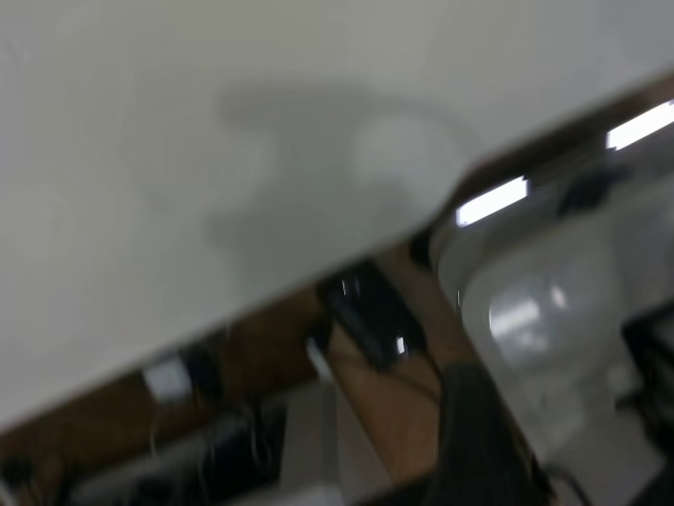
[request] Depth reading at the spot at pixel (481, 194)? Tell me briefly.
[reply] The spot at pixel (481, 194) sits about 47.5 cm away.
[request] distance from camera to the spot at pixel (151, 268)? Tell me briefly.
[reply] It's roughly 46.3 cm from the lens.
[request] Is it the case that the spot at pixel (79, 294) is closer to the camera than the spot at pixel (117, 425)?
[reply] Yes
[request] Between the spot at pixel (18, 275) and the spot at pixel (106, 49), what's the distance? Tell me briefly.
[reply] roughly 17.1 cm
[request] Estimate how far from the lens the spot at pixel (106, 49) is. Tell me briefly.
[reply] About 42.3 cm.
[request] From this vantage point, how far off is the spot at pixel (257, 45)? Tell me briefly.
[reply] Maybe 42.5 cm.
[request] What's the depth of the spot at pixel (18, 275) in this frame? Tell me briefly.
[reply] Roughly 46.1 cm.
[request] Distance between the spot at pixel (481, 194) and the spot at pixel (79, 294) please
Tell me briefly.
[reply] That's roughly 30.0 cm.
